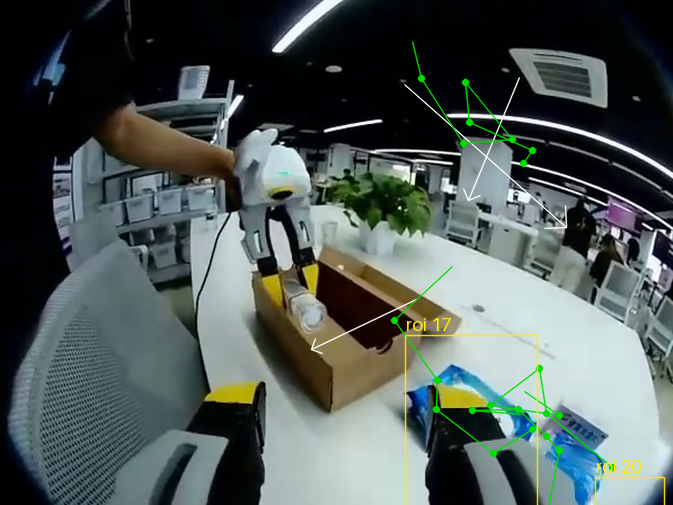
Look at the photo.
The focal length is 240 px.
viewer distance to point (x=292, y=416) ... 245 mm
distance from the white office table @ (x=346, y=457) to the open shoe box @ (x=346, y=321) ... 270 mm
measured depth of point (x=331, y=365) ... 227 mm
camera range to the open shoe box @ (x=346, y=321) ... 446 mm
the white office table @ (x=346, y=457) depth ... 193 mm
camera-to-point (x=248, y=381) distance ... 293 mm
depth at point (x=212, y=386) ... 272 mm
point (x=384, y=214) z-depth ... 781 mm
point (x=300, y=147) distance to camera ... 5833 mm
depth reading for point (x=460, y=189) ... 5120 mm
